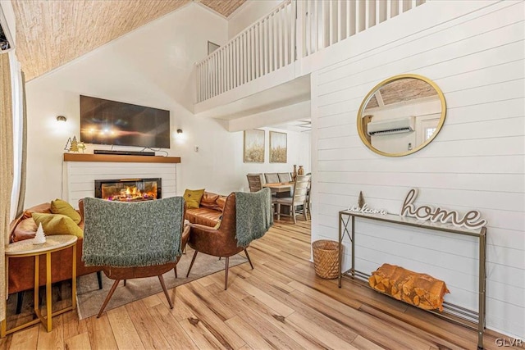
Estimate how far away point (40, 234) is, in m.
1.737
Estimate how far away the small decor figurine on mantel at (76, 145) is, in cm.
393.2
